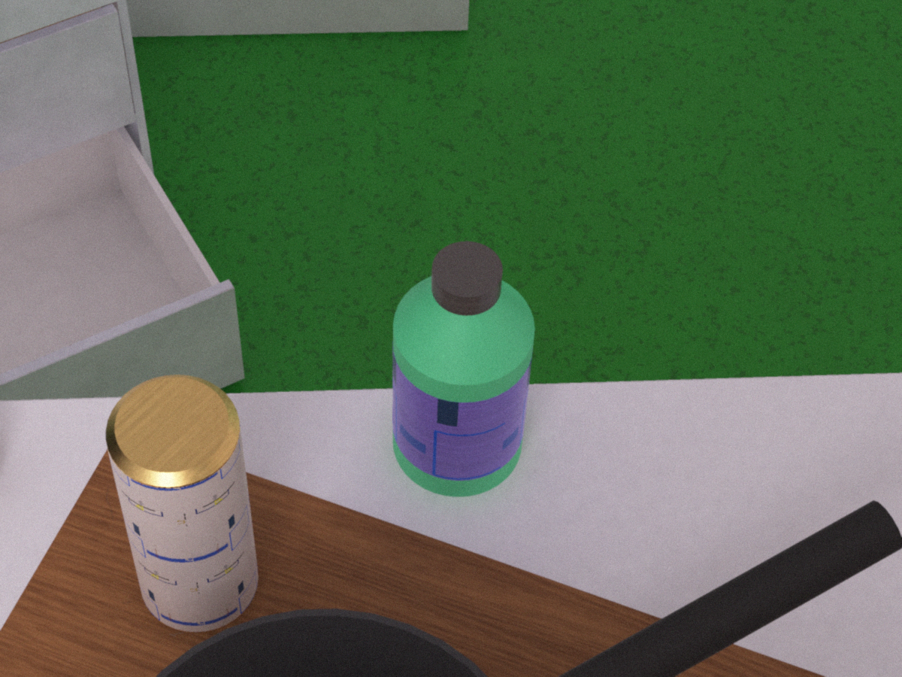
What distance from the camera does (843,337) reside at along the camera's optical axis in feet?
6.241

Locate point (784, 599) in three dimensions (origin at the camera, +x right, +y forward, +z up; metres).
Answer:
(0.130, 0.703, -0.101)

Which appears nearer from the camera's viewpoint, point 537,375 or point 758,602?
point 758,602

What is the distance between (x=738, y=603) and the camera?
2.299 ft

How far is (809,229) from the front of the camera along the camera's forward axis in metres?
1.986

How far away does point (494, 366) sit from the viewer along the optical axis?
0.780m

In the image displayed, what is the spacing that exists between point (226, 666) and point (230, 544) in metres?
0.057

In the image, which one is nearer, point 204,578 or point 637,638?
point 637,638

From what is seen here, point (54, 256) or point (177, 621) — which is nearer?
point (177, 621)

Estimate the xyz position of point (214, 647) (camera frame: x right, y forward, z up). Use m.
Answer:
(-0.092, 0.706, -0.120)

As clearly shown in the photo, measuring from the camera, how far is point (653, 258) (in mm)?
1957

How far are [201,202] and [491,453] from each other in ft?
3.956

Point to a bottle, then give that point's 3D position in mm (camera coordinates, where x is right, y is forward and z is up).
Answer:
(461, 374), at (4, 778, -15)

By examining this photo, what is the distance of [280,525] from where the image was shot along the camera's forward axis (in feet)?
2.768

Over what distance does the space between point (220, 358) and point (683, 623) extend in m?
1.139

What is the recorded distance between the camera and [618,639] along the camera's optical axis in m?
0.815

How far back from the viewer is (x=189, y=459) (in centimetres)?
70.7

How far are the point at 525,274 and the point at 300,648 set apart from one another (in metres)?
1.229
